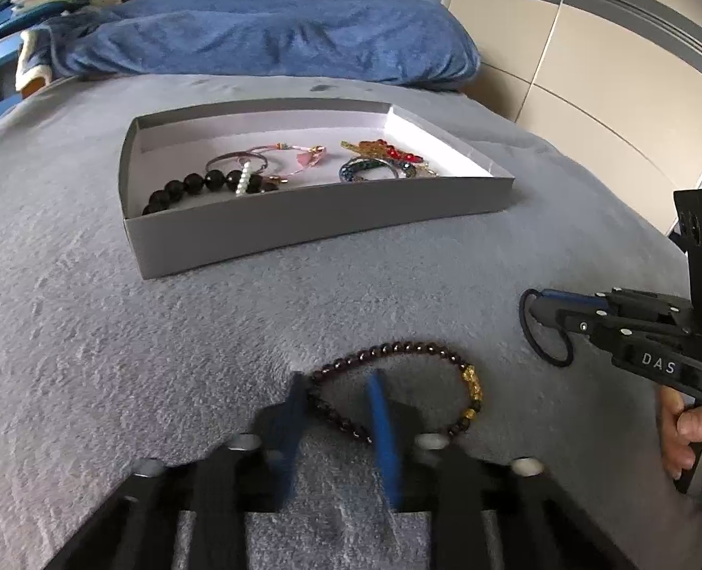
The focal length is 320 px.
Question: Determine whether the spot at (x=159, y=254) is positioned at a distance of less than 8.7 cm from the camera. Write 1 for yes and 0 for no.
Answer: 0

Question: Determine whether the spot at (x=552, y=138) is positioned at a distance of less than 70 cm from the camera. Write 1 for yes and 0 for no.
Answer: 0

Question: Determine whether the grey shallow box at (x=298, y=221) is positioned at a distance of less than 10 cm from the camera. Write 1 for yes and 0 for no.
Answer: 0

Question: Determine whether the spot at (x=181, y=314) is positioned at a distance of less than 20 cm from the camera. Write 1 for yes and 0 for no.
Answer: 1

